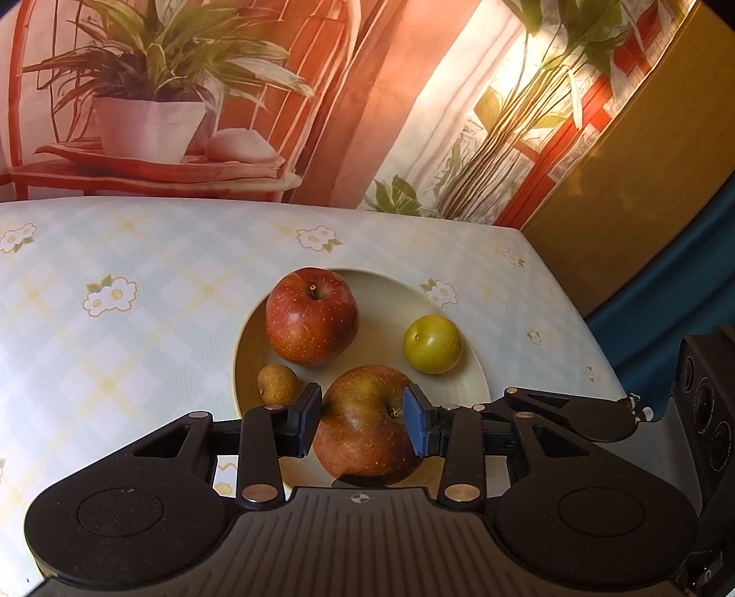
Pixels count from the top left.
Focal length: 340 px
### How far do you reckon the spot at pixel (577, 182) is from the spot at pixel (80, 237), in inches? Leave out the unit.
31.5

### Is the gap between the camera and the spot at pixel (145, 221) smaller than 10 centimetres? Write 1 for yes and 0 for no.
0

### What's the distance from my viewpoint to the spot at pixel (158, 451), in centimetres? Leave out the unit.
7.3

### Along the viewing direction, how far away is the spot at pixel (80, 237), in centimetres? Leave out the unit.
22.1

